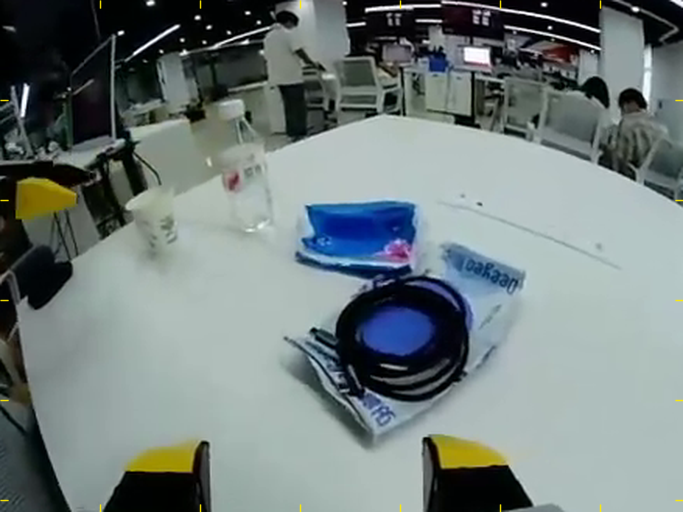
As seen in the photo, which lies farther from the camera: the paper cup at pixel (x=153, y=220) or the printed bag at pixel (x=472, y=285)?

the paper cup

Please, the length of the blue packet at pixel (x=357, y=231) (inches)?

about 5.0 inches

